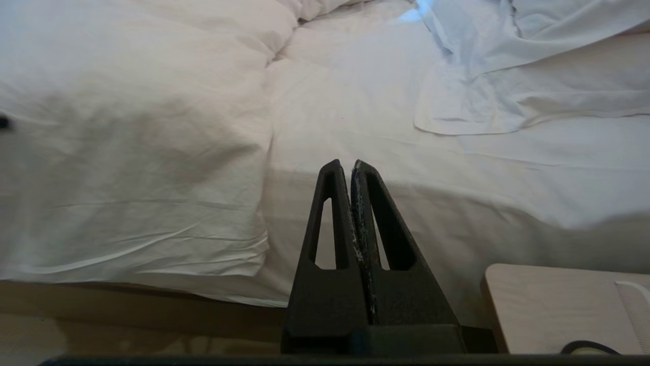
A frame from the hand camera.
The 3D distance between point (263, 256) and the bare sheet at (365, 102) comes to 10.0 inches.
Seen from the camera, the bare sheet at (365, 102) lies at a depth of 18.2 inches.
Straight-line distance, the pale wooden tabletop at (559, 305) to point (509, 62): 11.8 inches.
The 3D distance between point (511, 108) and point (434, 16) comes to 20.4 inches.
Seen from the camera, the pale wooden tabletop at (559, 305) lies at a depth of 11.3 inches.
